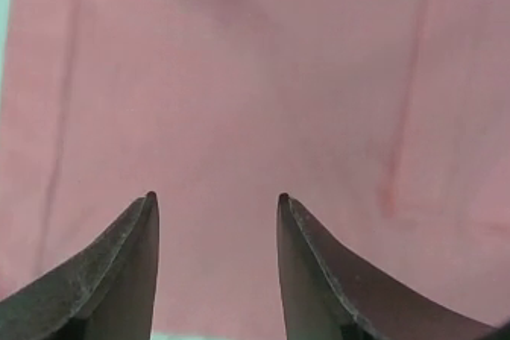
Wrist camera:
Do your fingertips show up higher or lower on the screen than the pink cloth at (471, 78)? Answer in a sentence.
The fingertips are lower in the image.
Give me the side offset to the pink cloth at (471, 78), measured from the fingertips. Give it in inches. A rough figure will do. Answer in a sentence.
Laterally, the pink cloth at (471, 78) lies away from the gripper tips by 4 in to the right.
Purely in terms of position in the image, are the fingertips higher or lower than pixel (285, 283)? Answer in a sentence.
In the image, the fingertips appear higher than pixel (285, 283).
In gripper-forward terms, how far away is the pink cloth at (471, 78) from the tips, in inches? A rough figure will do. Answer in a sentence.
Along the tool axis, the pink cloth at (471, 78) sits beyond the tool tip by 4 in.
